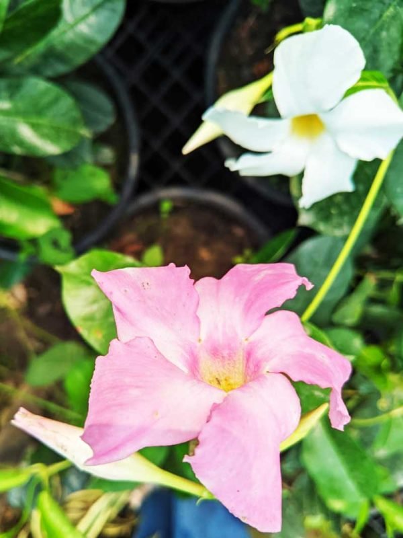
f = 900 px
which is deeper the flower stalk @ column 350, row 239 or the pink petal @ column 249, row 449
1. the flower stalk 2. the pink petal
1
